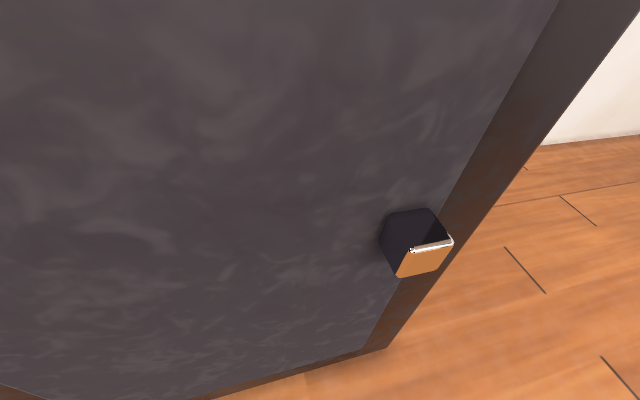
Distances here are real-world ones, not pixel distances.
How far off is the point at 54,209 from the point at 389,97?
7.12 inches

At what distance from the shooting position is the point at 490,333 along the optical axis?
26.86 inches

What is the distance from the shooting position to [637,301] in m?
0.780

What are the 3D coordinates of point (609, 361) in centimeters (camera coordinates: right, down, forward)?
(68.3, 38.1, 65.8)

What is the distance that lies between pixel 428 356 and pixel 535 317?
0.327 metres

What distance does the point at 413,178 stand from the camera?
0.658 ft

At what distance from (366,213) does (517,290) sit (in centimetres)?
79.5

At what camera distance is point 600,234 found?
95.4 cm

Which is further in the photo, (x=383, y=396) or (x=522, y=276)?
(x=522, y=276)

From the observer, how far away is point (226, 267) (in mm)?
215

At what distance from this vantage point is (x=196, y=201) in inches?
6.36

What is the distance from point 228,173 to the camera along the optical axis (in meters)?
0.154

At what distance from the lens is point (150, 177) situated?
143 mm

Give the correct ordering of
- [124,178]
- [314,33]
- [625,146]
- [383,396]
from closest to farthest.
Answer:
[314,33] → [124,178] → [383,396] → [625,146]

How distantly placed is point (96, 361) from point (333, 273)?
239mm

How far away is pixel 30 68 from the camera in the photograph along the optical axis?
3.91 inches

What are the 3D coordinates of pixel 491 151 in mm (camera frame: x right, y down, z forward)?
(145, -41, 235)

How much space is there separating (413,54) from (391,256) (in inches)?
5.72

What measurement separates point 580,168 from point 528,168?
0.845 ft

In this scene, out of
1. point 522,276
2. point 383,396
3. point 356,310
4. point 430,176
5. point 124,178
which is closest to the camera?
point 124,178

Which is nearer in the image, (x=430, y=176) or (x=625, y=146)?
(x=430, y=176)

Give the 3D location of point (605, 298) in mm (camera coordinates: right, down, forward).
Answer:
(797, 275, 778)
